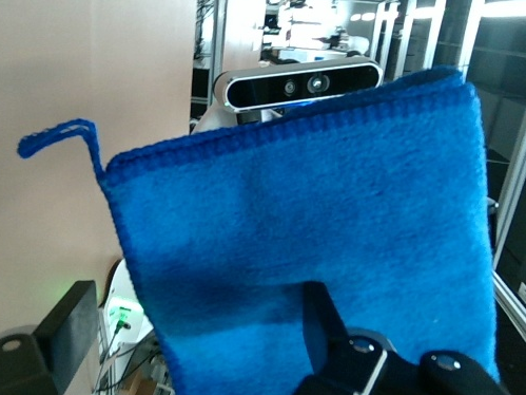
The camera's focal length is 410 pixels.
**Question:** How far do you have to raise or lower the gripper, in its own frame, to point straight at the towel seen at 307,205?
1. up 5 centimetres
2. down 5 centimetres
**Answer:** 1

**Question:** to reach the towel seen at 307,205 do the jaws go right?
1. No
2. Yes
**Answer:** 2

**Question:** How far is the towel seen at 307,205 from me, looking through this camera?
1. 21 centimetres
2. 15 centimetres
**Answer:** 2

